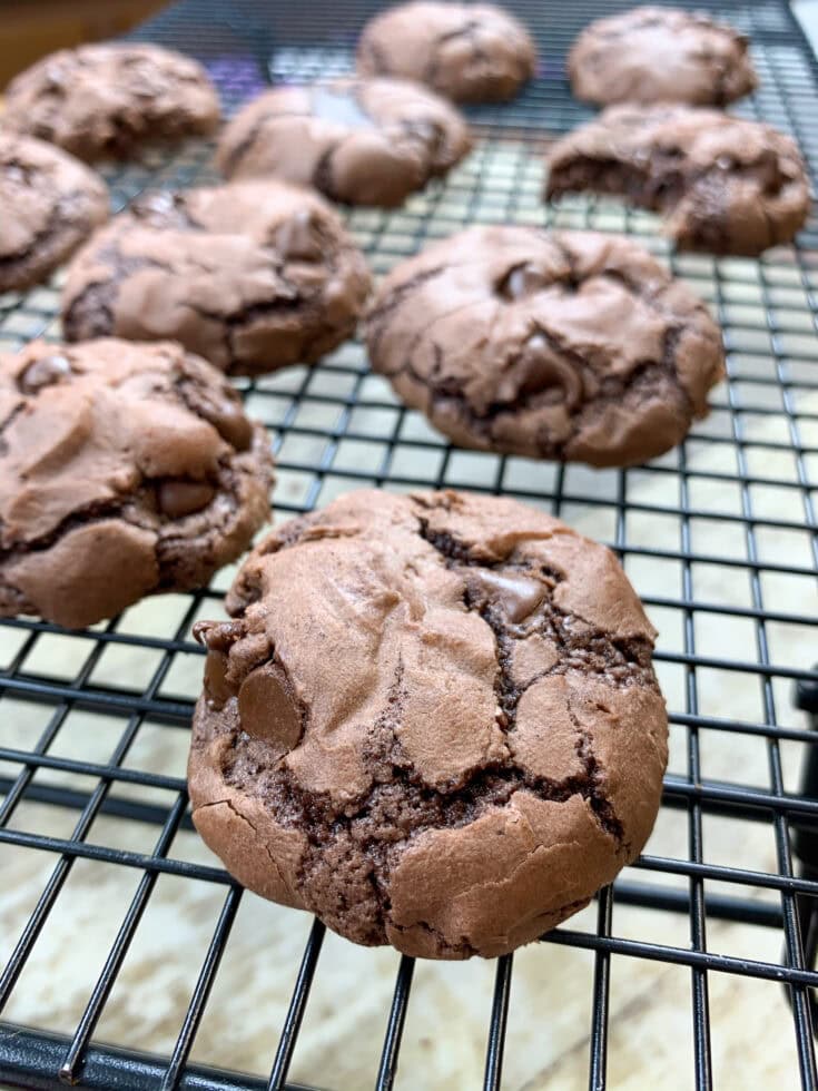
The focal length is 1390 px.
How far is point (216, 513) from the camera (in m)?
0.241
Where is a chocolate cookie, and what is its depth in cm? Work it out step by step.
Position in the image: (430, 721)
Endpoints: (196, 718), (667, 728)
Apparent size = √((667 - 196)² + (728 - 718)²) = 471 px
True size ≈ 6.7 cm
Distance = focal length × true size / apparent size = 1390 × 6.7 / 471 = 19.8 cm
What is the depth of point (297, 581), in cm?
20.9
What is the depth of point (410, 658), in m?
0.198
